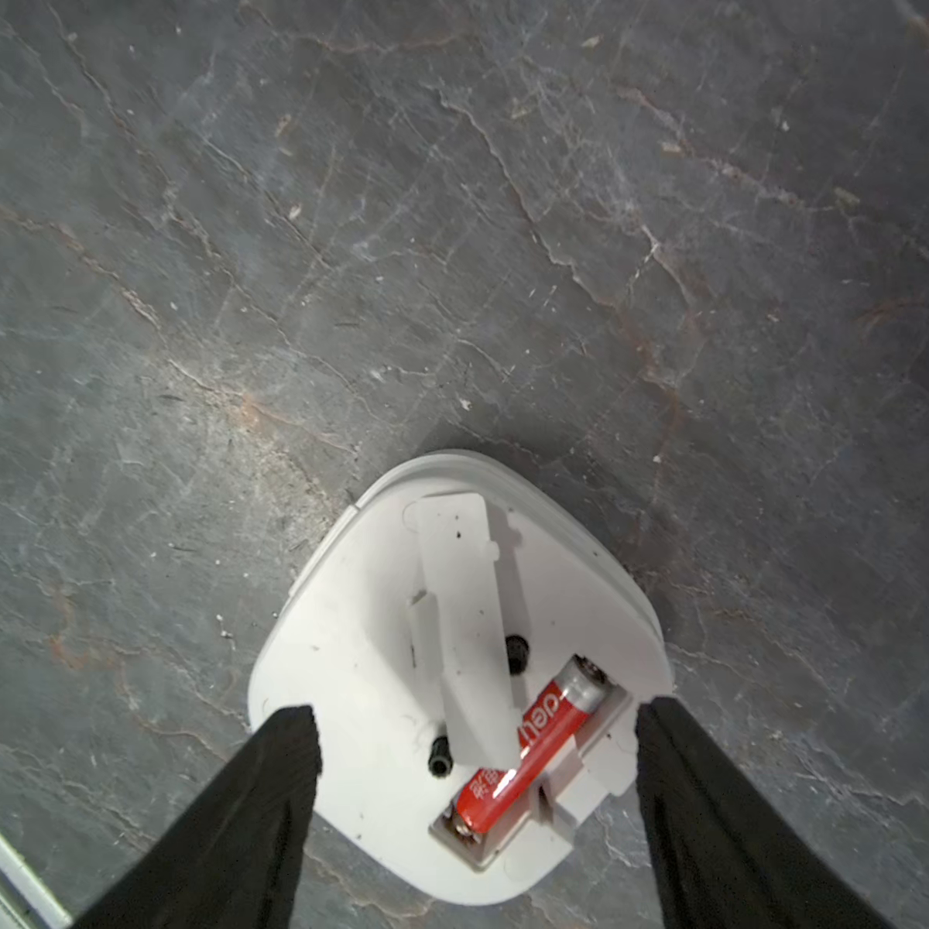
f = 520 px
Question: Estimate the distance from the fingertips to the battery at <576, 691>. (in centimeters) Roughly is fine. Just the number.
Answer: 4

